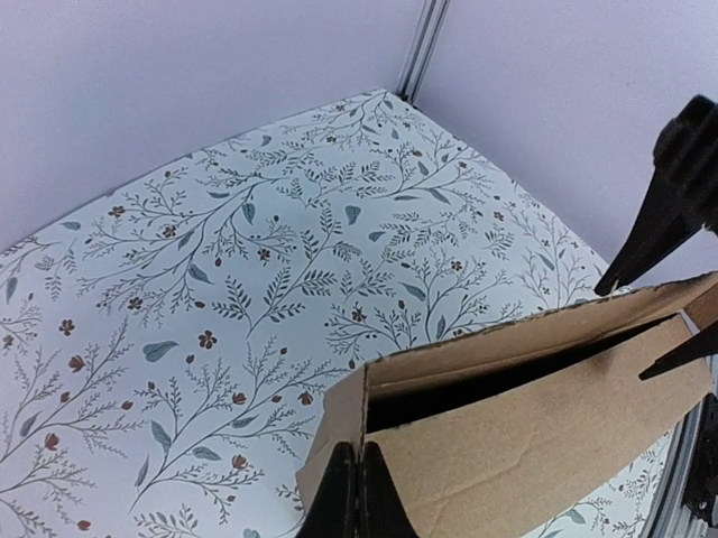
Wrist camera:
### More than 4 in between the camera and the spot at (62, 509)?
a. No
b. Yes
b

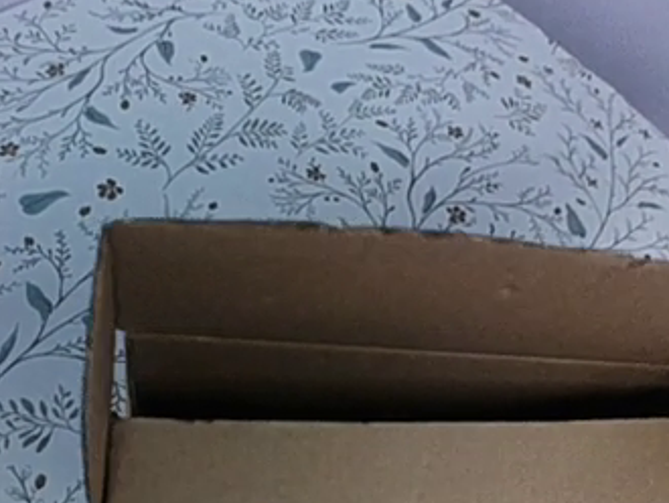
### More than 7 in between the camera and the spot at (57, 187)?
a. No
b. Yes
b

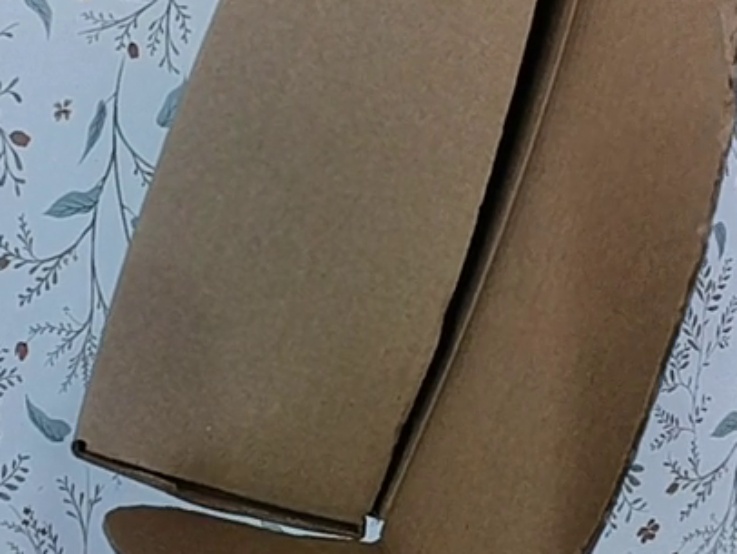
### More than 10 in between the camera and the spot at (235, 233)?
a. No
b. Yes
a

